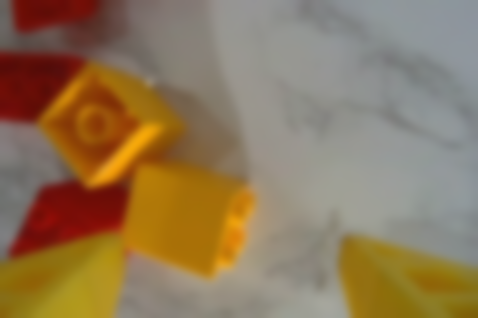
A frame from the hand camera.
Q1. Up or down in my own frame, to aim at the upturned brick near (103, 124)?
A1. up

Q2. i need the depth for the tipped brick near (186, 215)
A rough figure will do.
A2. 11cm

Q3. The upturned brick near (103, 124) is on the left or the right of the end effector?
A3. left

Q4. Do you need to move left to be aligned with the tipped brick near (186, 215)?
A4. yes

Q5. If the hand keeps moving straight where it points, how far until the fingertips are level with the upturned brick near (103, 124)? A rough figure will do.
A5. 3cm

